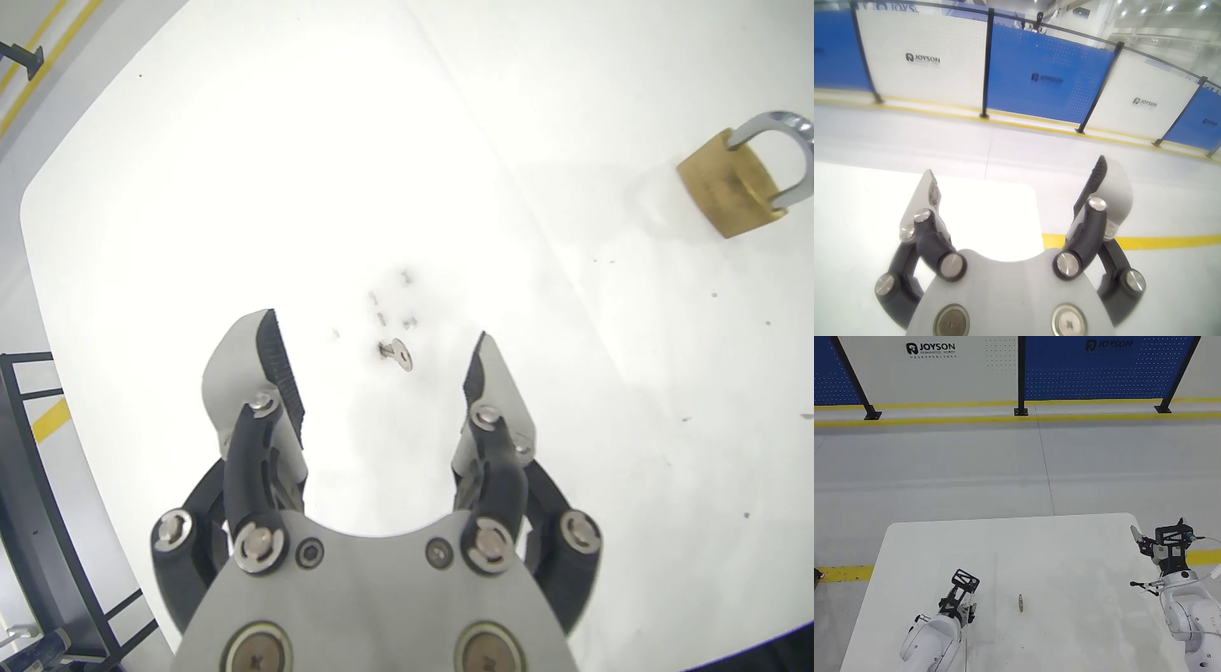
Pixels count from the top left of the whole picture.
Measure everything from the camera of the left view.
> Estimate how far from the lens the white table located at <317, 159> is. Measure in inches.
7.9
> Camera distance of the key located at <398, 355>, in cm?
19.1
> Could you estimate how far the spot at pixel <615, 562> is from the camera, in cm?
16.2
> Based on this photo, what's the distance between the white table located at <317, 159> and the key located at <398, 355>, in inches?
5.6
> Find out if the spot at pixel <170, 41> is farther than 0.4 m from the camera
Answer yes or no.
No.
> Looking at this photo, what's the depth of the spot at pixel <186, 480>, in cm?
24.6
